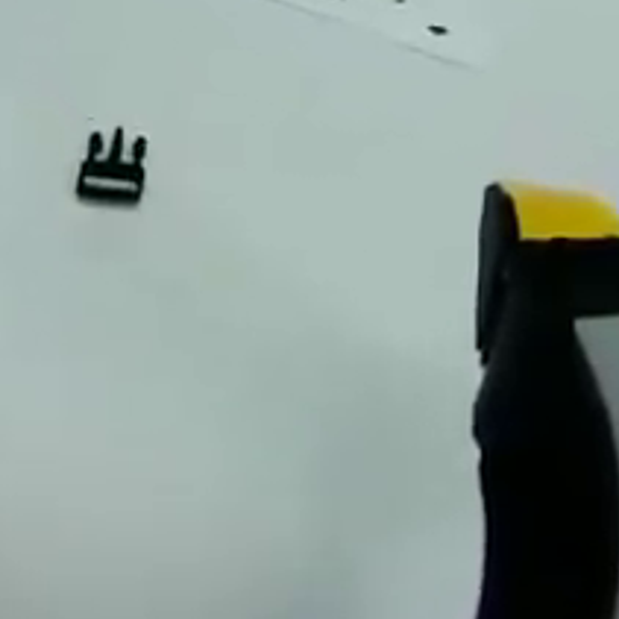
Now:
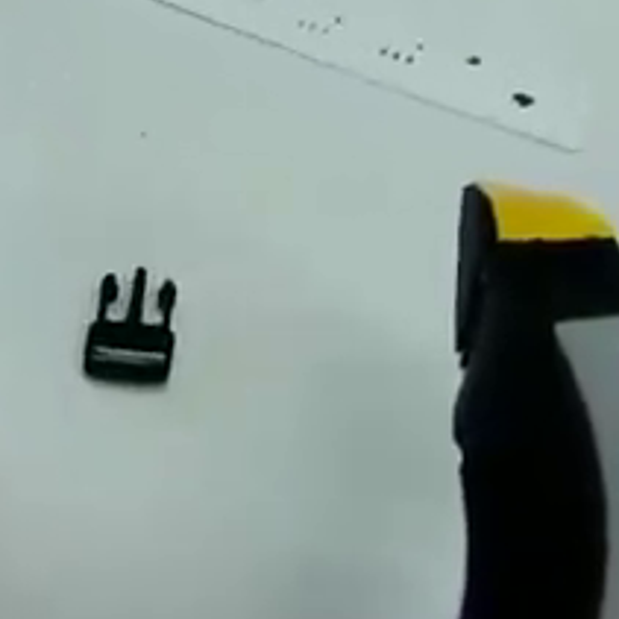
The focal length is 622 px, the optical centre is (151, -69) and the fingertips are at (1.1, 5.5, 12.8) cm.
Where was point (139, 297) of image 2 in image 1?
[118, 147]
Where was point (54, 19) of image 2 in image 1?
out of view
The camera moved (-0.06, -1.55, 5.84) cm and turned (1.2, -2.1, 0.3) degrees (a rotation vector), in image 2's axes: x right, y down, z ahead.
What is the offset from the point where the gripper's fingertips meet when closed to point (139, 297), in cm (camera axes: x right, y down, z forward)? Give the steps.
Match in image 1: (118, 147)
Lens distortion: too large to triangulate
Depth by eye ≈ 13.3 cm
Right of the camera ≈ -0.3 cm
Down from the camera ≈ 9.0 cm
Offset = (right, down, depth) - fingertips = (-0.3, 9.0, 13.3) - (1.1, 5.5, 12.8) = (-1.4, 3.5, 0.5) cm
Between the fingers? no
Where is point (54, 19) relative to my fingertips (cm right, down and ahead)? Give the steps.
Match in image 1: out of view, so can't triangulate
Depth by eye ≈ 28.3 cm
Right of the camera = (x - centre x) · depth / focal length = (54 - 151) · 28.3 / 622 = -4.4 cm
Down from the camera = (y - centre y) · depth / focal length = (19 - (-69)) · 28.3 / 622 = 4.0 cm
Offset = (right, down, depth) - fingertips = (-4.4, 4.0, 28.3) - (1.1, 5.5, 12.8) = (-5.5, -1.5, 15.5) cm
Between the fingers? no
